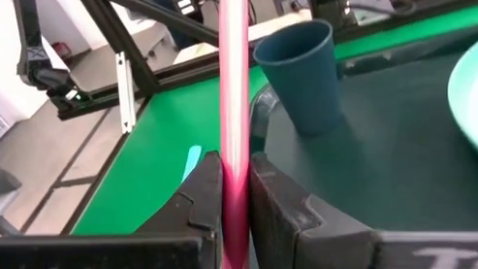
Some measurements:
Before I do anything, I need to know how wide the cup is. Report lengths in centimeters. About 7 centimetres across.
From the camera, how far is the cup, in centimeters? Close to 31 centimetres.
